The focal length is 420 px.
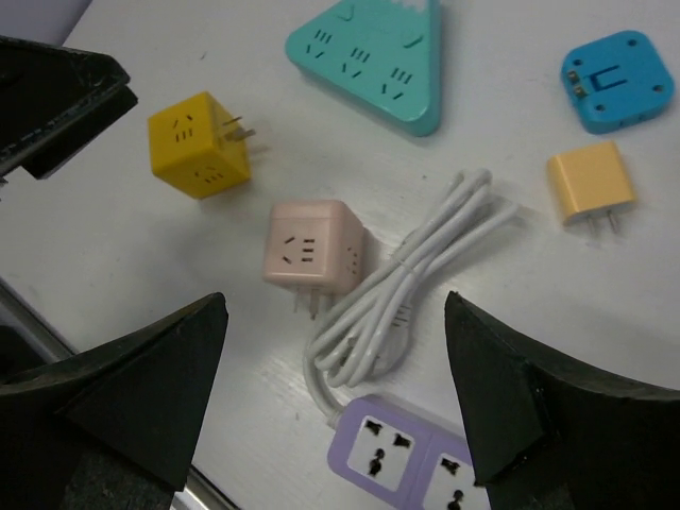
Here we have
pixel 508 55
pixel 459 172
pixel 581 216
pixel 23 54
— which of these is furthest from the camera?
pixel 508 55

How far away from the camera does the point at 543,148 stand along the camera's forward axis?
301 millimetres

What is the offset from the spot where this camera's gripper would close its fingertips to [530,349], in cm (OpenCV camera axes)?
(4.6, 0.3, -5.6)

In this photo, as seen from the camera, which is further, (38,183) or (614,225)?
(38,183)

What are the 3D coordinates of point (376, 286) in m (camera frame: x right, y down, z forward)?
(0.019, 0.023, 0.290)

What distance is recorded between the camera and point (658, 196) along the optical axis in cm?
27.0

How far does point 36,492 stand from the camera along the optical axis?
0.06m

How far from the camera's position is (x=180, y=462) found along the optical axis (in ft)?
0.36

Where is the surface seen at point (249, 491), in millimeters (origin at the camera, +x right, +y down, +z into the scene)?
(-73, 174, 302)

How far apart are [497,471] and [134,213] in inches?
15.92

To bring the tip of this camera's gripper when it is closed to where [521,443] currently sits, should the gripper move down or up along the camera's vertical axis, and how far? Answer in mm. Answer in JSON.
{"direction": "down", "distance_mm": 19}

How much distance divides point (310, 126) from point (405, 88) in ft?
0.31

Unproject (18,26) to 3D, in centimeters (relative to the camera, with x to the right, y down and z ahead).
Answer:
(-38.3, -26.3, 48.1)

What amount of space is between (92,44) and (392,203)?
0.43 meters

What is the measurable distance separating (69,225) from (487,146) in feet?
1.36

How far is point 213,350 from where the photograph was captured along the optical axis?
0.14 m

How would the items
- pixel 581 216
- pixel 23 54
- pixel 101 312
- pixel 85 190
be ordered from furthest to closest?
pixel 85 190, pixel 101 312, pixel 581 216, pixel 23 54

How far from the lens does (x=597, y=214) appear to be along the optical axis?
0.876 ft

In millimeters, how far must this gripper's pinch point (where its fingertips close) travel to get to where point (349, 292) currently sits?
152

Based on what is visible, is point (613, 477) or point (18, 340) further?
point (18, 340)

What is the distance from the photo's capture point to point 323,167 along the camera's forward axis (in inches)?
13.89

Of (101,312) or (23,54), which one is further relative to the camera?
(101,312)

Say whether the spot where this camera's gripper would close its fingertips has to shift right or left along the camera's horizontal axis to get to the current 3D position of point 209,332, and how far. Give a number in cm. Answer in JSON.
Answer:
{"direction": "left", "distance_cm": 3.9}

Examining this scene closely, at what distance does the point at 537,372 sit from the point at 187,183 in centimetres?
33.4

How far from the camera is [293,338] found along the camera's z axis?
1.056ft

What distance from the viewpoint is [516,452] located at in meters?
0.08

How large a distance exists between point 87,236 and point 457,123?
0.37m
